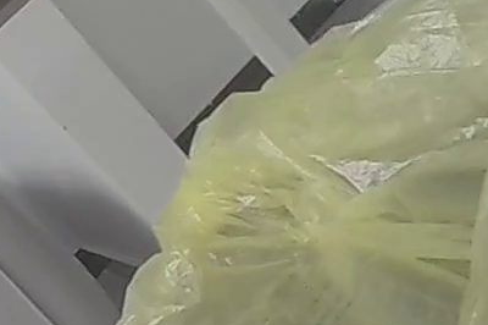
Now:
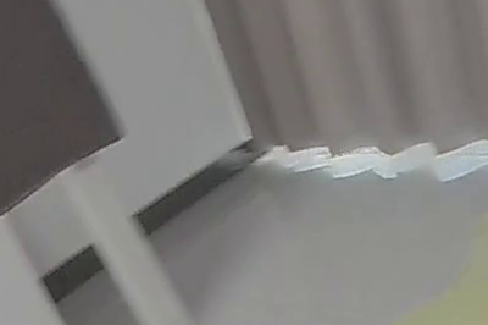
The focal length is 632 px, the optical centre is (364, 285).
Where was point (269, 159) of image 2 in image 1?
out of view
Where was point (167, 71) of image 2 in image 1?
out of view
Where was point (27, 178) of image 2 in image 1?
out of view
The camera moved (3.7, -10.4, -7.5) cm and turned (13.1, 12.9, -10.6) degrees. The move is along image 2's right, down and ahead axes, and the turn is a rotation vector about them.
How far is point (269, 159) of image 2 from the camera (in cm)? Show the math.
In image 1: out of view, so can't triangulate
Depth ~ 226.2 cm
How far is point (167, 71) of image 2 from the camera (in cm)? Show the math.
In image 1: out of view, so can't triangulate
Depth ~ 186.7 cm
